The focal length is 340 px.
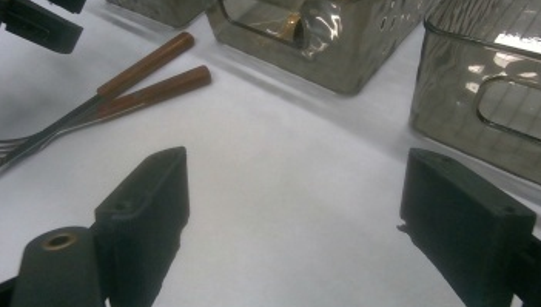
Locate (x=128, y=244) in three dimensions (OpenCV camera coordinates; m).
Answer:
(-0.028, 0.018, 0.066)

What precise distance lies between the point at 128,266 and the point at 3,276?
20.7cm

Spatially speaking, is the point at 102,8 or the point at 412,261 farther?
the point at 102,8

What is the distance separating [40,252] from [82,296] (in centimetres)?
1.7

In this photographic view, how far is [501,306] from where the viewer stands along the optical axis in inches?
2.89

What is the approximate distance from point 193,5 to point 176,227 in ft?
0.952

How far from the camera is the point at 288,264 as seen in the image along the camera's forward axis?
182mm

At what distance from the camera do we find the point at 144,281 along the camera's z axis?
69 mm

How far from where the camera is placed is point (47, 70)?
13.07 inches

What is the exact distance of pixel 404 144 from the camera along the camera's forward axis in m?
0.211

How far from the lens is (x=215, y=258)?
0.191m

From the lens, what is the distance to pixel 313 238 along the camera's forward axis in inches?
7.38

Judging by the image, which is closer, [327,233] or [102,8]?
[327,233]

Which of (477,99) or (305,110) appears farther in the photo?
(305,110)

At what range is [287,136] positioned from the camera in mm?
230

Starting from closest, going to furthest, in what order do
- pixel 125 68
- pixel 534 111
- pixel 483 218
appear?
pixel 483 218, pixel 534 111, pixel 125 68

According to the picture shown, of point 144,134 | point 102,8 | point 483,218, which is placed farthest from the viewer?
point 102,8

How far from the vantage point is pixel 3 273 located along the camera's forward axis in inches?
8.26

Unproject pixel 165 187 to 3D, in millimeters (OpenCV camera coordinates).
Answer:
(-25, 8, 80)

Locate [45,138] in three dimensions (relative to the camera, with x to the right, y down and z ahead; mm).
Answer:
(-184, -13, 268)

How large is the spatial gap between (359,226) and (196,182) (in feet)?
0.351

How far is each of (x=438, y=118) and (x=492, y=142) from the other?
29 mm

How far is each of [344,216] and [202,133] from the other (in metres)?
0.118
